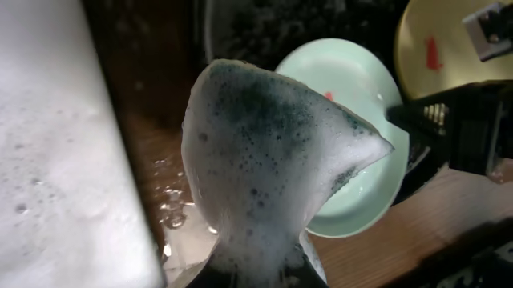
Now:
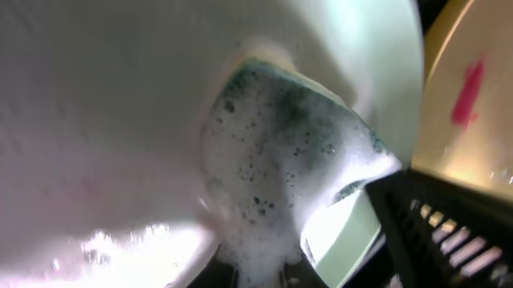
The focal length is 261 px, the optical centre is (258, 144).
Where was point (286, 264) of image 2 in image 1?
on the gripper
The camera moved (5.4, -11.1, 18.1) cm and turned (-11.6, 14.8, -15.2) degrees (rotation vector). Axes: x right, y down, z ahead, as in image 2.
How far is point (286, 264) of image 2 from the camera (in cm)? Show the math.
In image 1: it moves with the camera, so can't triangulate
Depth by eye ≈ 6.5 cm
